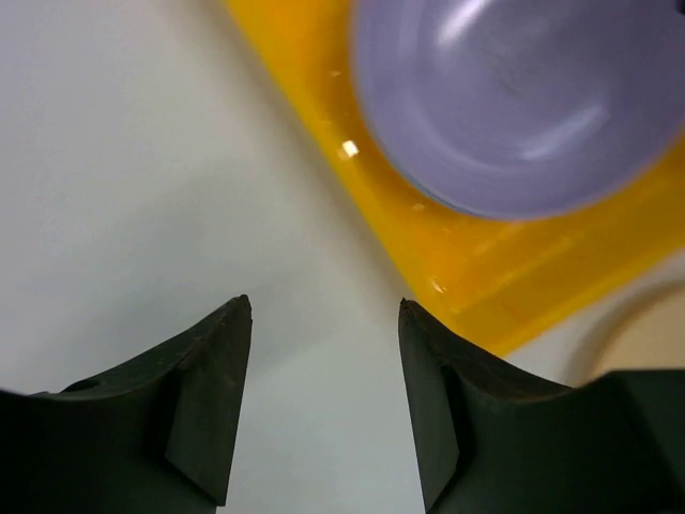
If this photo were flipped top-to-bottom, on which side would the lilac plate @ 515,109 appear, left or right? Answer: right
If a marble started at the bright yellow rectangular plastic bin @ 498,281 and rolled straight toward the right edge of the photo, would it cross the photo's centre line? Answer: no
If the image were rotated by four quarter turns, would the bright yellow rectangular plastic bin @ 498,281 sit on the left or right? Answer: right
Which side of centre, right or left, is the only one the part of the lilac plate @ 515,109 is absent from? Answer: left
